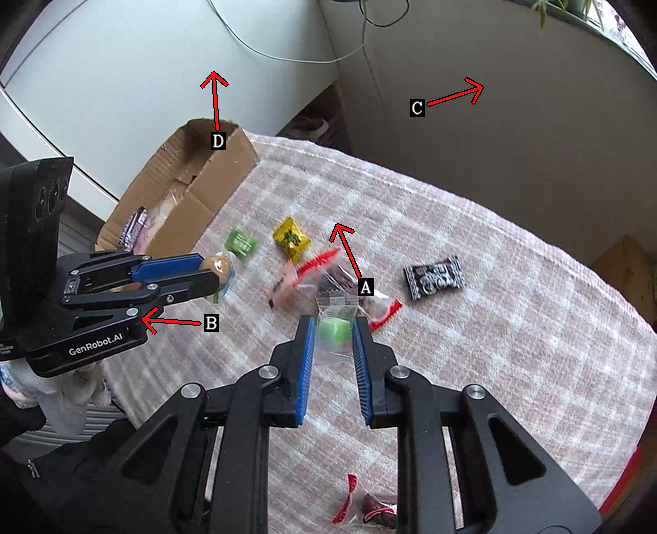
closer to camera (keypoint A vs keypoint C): keypoint A
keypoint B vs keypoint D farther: keypoint D
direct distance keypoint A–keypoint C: 482 millimeters
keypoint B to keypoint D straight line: 450 millimeters
